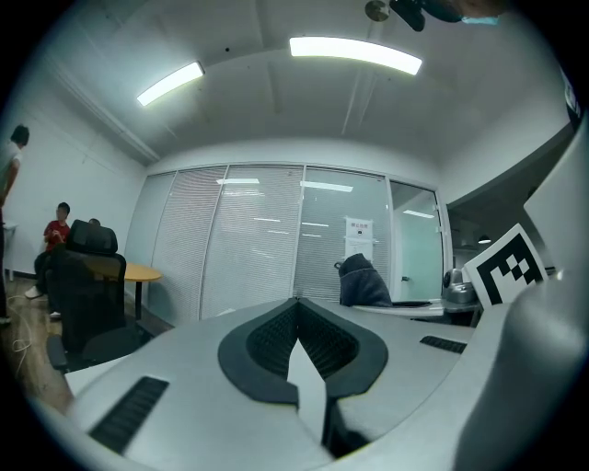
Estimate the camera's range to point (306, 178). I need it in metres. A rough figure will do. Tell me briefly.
The z-distance from the camera to point (306, 178) is 1.7 metres.

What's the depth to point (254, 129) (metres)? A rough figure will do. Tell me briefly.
Point (254, 129) has a depth from the camera of 2.0 metres.

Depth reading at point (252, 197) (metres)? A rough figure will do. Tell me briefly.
The scene depth at point (252, 197) is 1.7 metres.

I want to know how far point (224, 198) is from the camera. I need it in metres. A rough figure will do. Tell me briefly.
The depth of point (224, 198) is 1.7 metres.

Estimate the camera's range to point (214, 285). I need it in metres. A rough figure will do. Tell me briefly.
The picture puts point (214, 285) at a depth of 1.5 metres.

